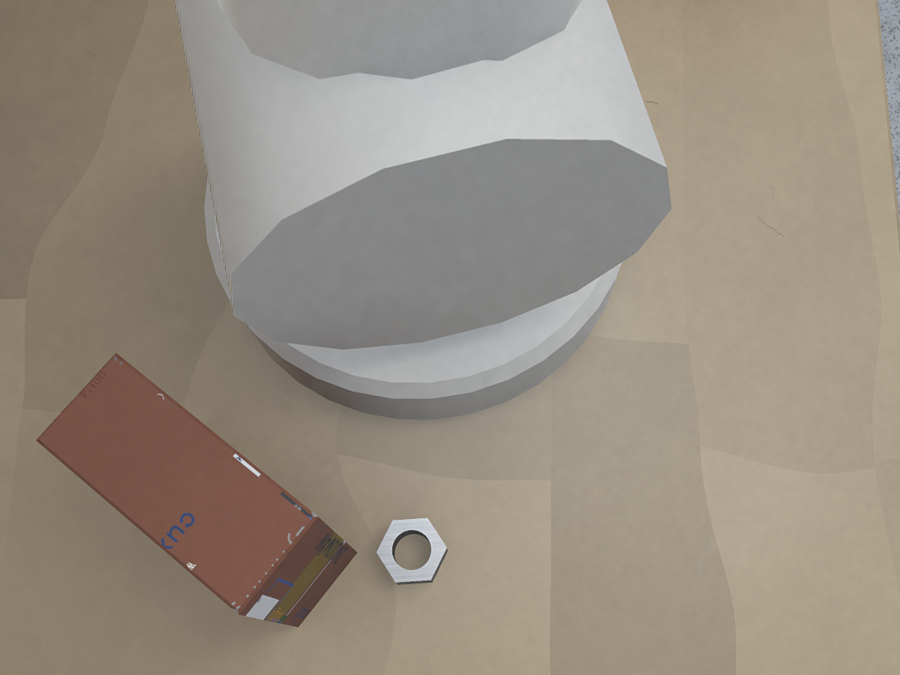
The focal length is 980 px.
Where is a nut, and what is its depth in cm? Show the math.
Pixel: (394, 538)
Opposite edges: (392, 520), (432, 582)
Size in the image = √((432 - 392)² + (582 - 520)²) = 74 px
True size ≈ 2.3 cm
Depth = focal length × true size / size in the image = 980 × 2.3 / 74 = 30.5 cm
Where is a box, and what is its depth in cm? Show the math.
Pixel: (197, 496)
Opposite edges: (157, 544), (237, 451)
Size in the image = √((237 - 157)² + (544 - 451)²) = 123 px
True size ≈ 2.9 cm
Depth = focal length × true size / size in the image = 980 × 2.9 / 123 = 23.1 cm
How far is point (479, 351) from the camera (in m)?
0.303
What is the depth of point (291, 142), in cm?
19.7
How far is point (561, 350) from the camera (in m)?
0.312
